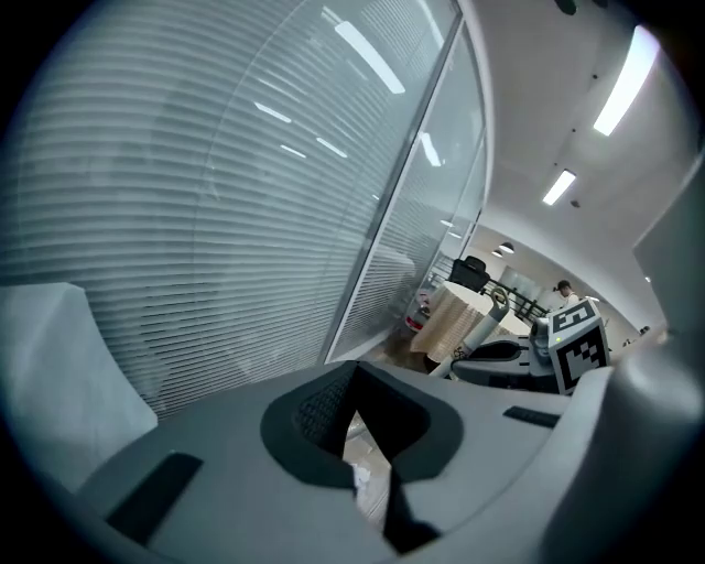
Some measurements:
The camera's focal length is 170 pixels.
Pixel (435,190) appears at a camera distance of 84 cm.
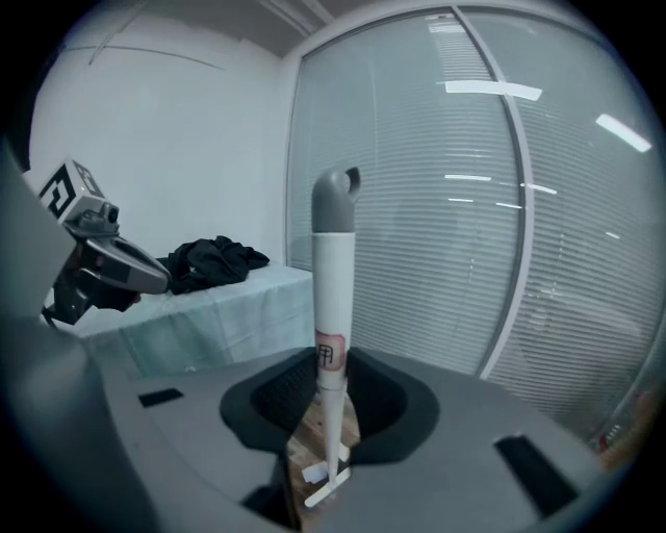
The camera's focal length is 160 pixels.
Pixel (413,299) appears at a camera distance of 56 cm.
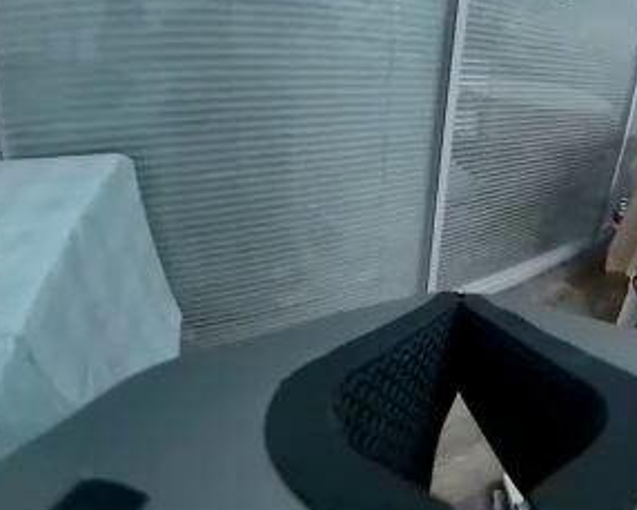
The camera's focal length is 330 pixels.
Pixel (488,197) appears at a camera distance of 104 cm.
